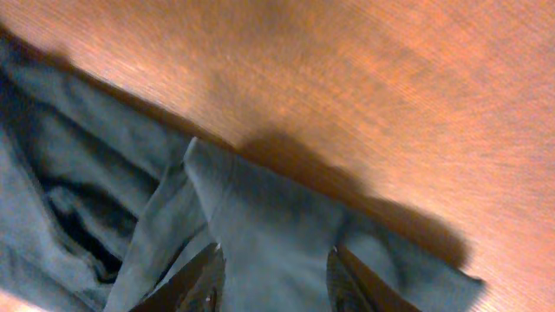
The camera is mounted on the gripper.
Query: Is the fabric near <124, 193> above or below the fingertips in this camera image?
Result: Above
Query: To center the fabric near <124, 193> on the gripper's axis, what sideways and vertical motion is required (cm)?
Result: Left 10.9 centimetres / down 3.8 centimetres
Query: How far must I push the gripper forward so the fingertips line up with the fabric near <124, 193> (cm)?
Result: 9.9 centimetres
